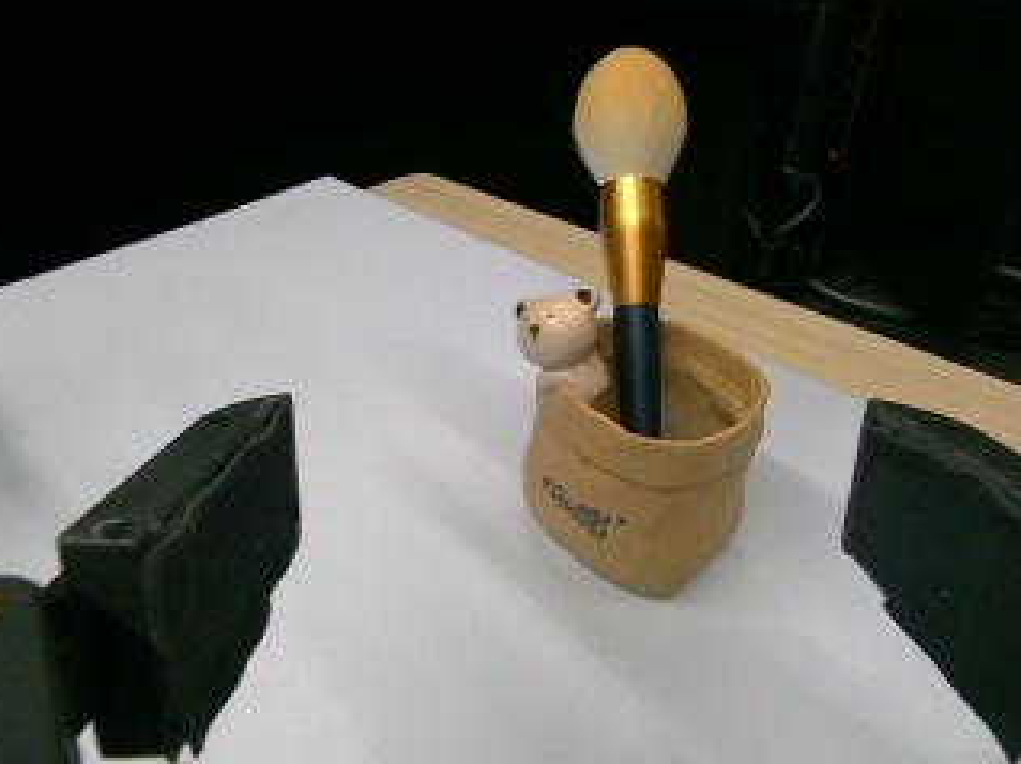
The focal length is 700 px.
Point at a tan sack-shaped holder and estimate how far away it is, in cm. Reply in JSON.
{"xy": [634, 499], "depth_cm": 22.8}
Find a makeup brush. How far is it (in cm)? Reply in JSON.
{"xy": [630, 104], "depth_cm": 24.5}
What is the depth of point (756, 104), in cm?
126.4
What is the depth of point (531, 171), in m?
1.37
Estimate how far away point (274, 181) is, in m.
0.96
